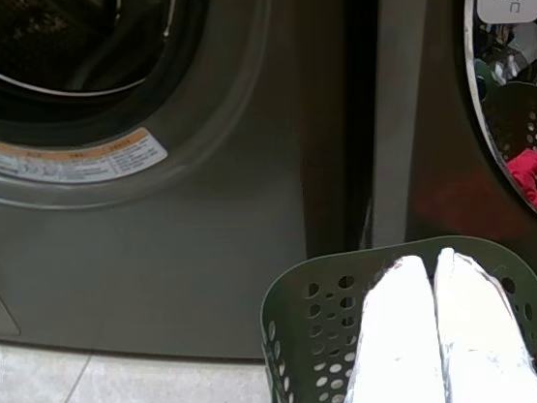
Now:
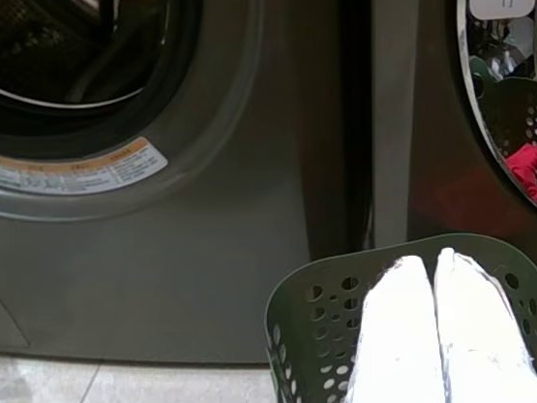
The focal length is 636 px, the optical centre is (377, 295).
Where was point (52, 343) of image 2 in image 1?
[44, 331]
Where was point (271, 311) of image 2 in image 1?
[267, 307]
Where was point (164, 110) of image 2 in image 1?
[166, 102]
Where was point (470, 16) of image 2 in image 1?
[477, 20]
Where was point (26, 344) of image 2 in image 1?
[17, 332]
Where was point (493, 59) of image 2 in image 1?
[497, 63]
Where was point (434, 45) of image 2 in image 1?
[440, 46]
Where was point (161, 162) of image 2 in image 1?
[160, 153]
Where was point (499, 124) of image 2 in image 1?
[501, 128]
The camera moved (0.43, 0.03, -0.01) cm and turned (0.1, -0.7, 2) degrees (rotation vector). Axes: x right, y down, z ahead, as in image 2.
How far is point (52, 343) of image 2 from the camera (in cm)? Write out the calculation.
Same point in image 1: (44, 331)
Lens distortion: small
Corrected for the turn = (44, 331) rotated by (-0.1, 0.7, -2) degrees = (55, 343)
Disparity in x = 55 - 52 = 3 px, too small to triangulate
Depth by eye ≈ 87.3 cm
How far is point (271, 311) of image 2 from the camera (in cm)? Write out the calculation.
Same point in image 1: (267, 307)
Lens distortion: small
Corrected for the turn = (267, 307) rotated by (-0.1, 0.7, -2) degrees = (275, 312)
Disparity in x = 275 - 271 = 4 px, too small to triangulate
Depth by eye ≈ 60.0 cm
